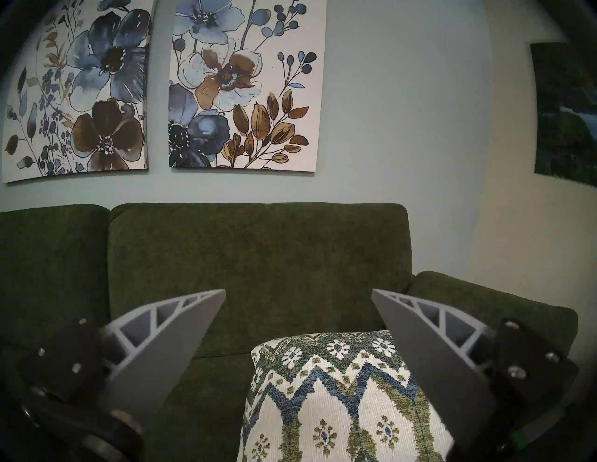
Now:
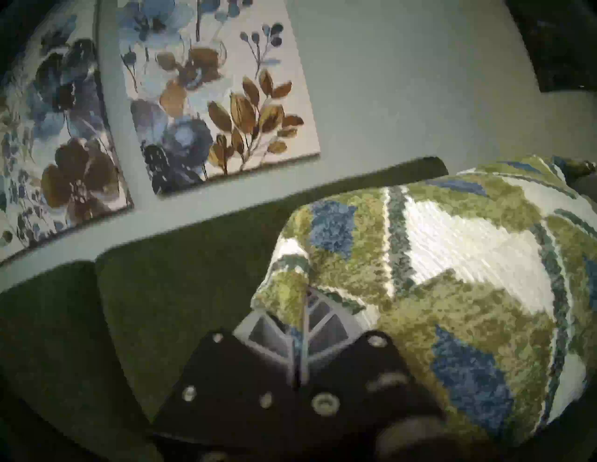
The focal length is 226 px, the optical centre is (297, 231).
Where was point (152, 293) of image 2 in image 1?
[151, 247]
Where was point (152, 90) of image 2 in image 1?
[191, 79]
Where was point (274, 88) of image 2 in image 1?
[293, 108]
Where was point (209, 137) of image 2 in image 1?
[227, 133]
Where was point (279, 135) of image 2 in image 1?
[285, 149]
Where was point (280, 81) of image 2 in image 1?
[299, 105]
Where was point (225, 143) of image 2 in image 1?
[239, 142]
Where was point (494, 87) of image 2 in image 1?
[493, 156]
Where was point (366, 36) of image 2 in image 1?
[387, 83]
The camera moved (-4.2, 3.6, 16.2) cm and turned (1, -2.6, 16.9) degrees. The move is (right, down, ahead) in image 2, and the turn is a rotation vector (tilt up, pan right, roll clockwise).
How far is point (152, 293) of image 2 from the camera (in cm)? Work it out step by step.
Match in image 1: (151, 247)
Lens distortion: too large to triangulate
Estimated depth ≈ 43.9 cm
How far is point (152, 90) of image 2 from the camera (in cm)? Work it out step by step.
Match in image 1: (191, 79)
Lens distortion: too large to triangulate
Estimated depth ≈ 65.3 cm
